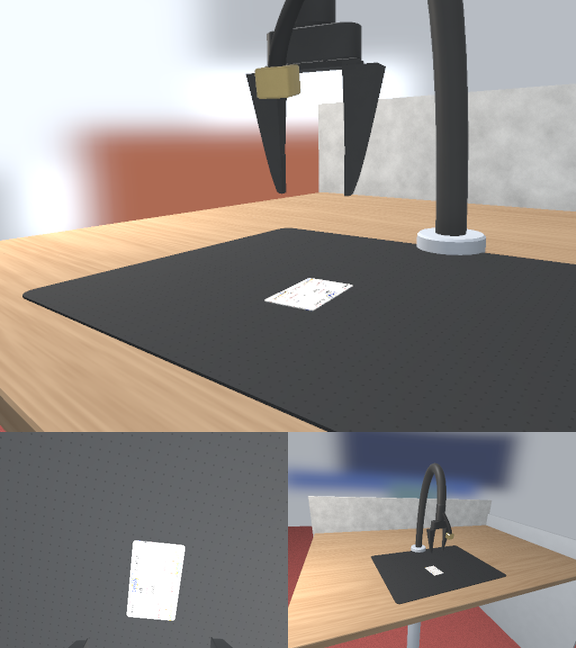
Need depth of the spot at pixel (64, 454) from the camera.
Depth: 0.175 metres.
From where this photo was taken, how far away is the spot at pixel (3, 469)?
Somewhere near 0.179 metres.
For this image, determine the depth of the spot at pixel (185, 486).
Close to 0.176 metres.
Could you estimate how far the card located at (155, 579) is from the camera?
It's roughly 0.188 metres from the lens.
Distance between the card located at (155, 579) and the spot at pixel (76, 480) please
Around 0.126 metres.
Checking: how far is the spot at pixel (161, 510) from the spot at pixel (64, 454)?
Around 0.104 metres.
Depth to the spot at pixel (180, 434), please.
Roughly 0.170 metres from the viewpoint.
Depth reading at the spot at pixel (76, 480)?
Roughly 0.178 metres from the viewpoint.
